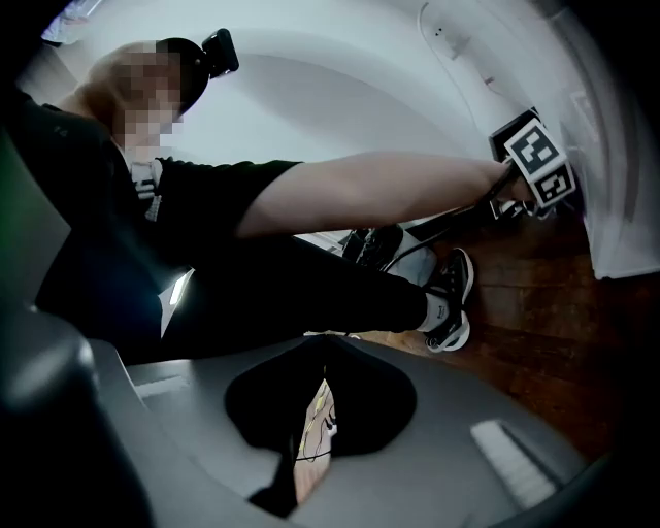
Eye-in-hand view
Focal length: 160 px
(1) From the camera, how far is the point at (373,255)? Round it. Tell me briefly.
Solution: It's about 40 centimetres away.
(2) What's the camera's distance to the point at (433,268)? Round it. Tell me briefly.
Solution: Estimated at 44 centimetres.
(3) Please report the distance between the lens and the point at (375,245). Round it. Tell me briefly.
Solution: About 39 centimetres from the camera.
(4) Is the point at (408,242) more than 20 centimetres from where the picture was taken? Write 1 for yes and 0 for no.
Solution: 1
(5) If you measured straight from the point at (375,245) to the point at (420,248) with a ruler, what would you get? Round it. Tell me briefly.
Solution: It comes to 16 centimetres.
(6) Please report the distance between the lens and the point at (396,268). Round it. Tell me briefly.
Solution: It's 42 centimetres away.
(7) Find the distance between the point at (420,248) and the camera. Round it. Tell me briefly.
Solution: The depth is 43 centimetres.
